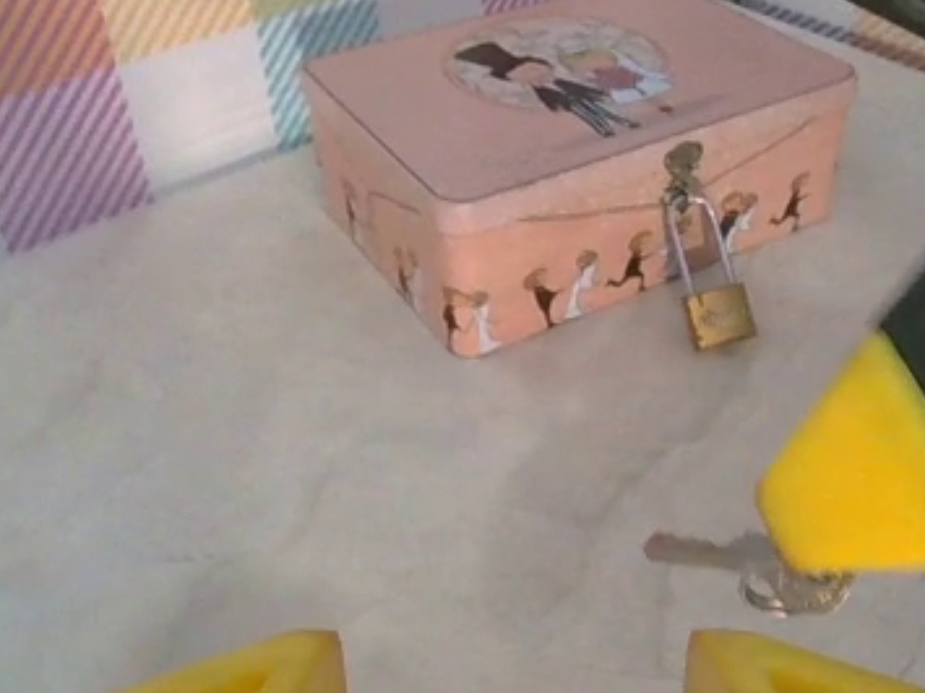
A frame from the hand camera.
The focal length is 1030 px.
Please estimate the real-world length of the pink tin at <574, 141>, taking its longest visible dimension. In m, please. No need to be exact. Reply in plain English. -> That's around 0.28 m.
